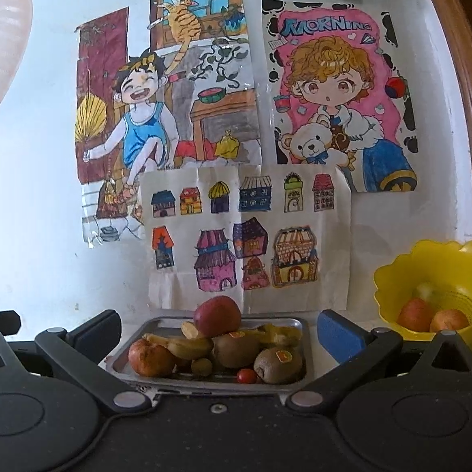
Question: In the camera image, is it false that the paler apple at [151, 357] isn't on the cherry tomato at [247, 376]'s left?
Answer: Yes.

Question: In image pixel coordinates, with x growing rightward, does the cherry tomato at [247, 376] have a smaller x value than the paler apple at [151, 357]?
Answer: No.

